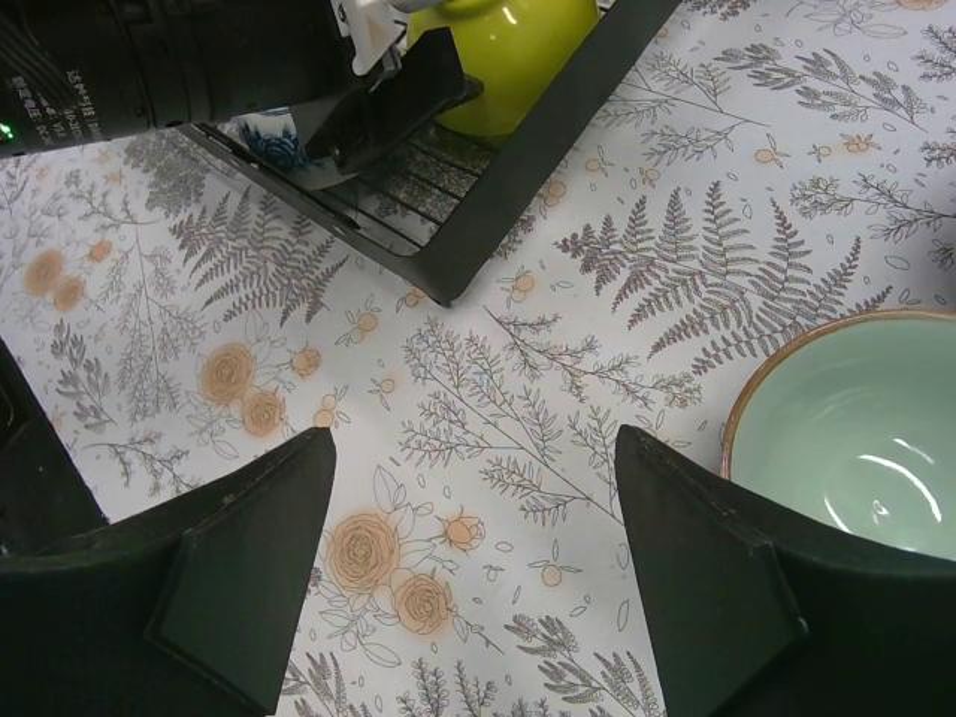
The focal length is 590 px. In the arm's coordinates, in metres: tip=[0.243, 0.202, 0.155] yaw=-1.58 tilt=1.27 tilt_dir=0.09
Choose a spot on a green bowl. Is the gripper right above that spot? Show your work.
Green bowl: pixel (516, 44)
Spot straight below the gripper: (566, 512)
Error right in the picture ≈ -0.001 m
Error up in the picture ≈ 0.213 m
Picture right, in the arm's axes = (cos(yaw), sin(yaw)) = (cos(-1.58), sin(-1.58)) = (-0.009, -1.000)
Picture up, in the arm's axes = (-sin(yaw), cos(yaw)) = (1.000, -0.009)
Move = error right · picture right + error up · picture up = -0.001 · (-0.009, -1.000) + 0.213 · (1.000, -0.009) = (0.213, -0.001) m
Goal = tip + move = (0.243, 0.202) + (0.213, -0.001) = (0.456, 0.201) m
Distance to move = √(0.213² + (-0.001)²) = 0.213 m
Lined up (within 0.02 m)? 0.213 ≥ 0.02, so no
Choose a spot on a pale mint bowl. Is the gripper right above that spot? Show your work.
Pale mint bowl: pixel (841, 433)
Spot straight below the gripper: (566, 512)
Error right in the picture ≈ 0.114 m
Error up in the picture ≈ 0.023 m
Picture right, in the arm's axes = (cos(yaw), sin(yaw)) = (cos(-1.58), sin(-1.58)) = (-0.009, -1.000)
Picture up, in the arm's axes = (-sin(yaw), cos(yaw)) = (1.000, -0.009)
Move = error right · picture right + error up · picture up = 0.114 · (-0.009, -1.000) + 0.023 · (1.000, -0.009) = (0.022, -0.114) m
Goal = tip + move = (0.243, 0.202) + (0.022, -0.114) = (0.265, 0.088) m
Distance to move = √(0.022² + (-0.114)²) = 0.116 m
Lined up (within 0.02 m)? 0.116 ≥ 0.02, so no
